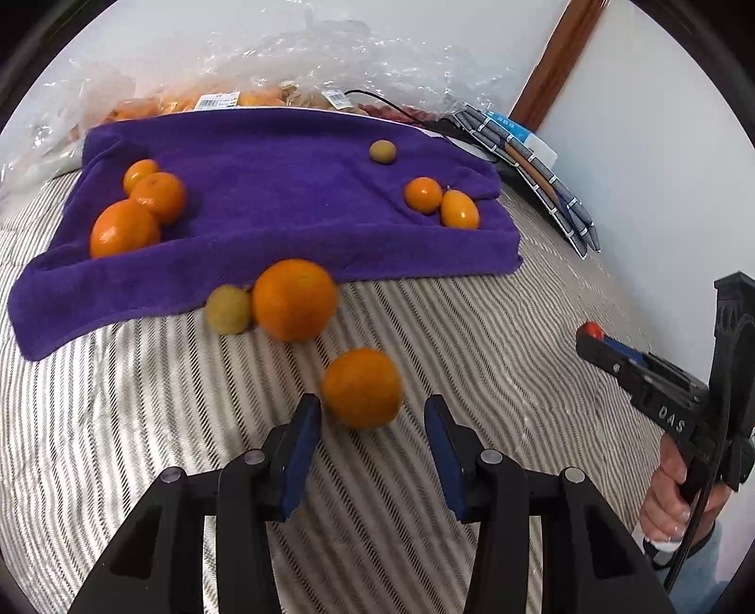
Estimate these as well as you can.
I need the actual distance from the small greenish fruit at column 382, row 151 to the orange at column 362, row 388, not the on-screen one. Answer in a sentence.

The distance from the small greenish fruit to the orange is 10 inches.

Please identify which of the purple towel and the orange is nearest the camera. Answer in a sentence.

Between the purple towel and the orange, the one more in the foreground is the orange.

Tell me how far into the scene the small greenish fruit sits, measured from the camera. Answer in a sentence.

The small greenish fruit appears at a camera distance of 10 inches.

